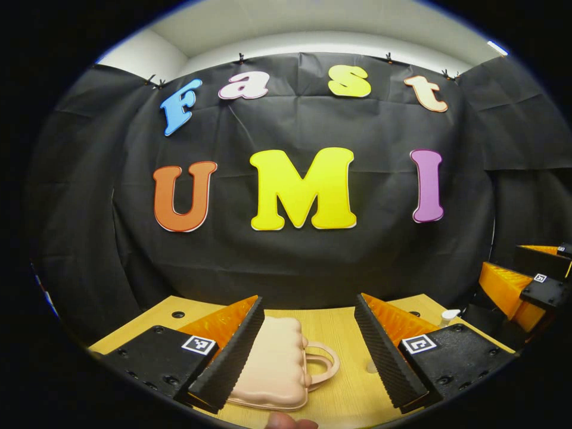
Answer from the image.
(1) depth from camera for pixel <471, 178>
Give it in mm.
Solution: Around 497 mm.
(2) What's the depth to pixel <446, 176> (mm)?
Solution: Around 529 mm.
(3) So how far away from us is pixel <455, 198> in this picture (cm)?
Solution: Around 52.5 cm.
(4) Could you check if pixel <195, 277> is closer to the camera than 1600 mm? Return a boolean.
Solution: True
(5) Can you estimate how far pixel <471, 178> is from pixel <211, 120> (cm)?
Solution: Around 112.2 cm.
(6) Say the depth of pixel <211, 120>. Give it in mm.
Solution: Around 662 mm.
